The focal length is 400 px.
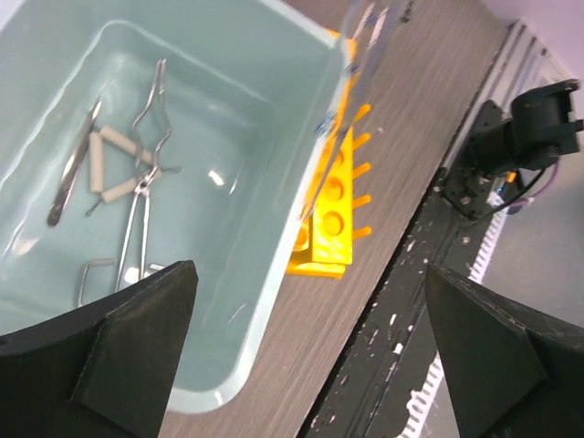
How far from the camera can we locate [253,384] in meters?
0.382

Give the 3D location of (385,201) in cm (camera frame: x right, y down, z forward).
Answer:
(11.7, -2.2, 48.5)

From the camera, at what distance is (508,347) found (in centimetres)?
8.1

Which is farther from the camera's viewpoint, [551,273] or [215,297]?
[551,273]

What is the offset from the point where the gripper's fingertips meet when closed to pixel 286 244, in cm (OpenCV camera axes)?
(-1.0, -0.2, 11.6)

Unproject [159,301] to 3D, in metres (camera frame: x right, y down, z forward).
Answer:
(-0.038, 0.024, 0.116)

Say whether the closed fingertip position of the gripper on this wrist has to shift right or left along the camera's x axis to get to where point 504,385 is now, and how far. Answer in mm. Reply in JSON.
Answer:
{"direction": "right", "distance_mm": 41}

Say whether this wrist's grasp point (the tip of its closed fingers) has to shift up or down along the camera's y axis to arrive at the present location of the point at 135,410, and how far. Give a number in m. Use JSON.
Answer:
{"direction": "down", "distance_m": 0.029}

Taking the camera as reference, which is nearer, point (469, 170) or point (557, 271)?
point (469, 170)

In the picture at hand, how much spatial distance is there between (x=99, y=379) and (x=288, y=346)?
334mm

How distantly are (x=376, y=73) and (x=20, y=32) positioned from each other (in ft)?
1.314

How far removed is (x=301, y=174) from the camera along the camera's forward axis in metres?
0.286

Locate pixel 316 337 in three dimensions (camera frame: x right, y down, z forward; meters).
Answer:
(0.026, 0.125, 0.415)

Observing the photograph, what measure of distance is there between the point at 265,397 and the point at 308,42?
32.5cm

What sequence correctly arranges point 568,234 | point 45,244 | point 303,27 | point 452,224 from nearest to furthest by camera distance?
point 303,27
point 45,244
point 452,224
point 568,234

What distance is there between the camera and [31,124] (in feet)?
1.011

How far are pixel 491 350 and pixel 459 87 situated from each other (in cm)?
58.2

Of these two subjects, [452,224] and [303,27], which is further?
[452,224]

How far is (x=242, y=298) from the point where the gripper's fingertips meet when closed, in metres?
0.142

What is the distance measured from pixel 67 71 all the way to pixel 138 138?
7.6cm

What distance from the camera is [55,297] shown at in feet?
1.089

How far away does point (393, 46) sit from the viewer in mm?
546

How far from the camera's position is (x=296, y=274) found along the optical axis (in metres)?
0.417

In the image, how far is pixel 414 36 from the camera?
1.857 ft

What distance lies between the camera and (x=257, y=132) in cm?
43.1

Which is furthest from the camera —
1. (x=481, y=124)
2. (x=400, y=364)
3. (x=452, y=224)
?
(x=481, y=124)

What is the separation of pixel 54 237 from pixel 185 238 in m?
0.107
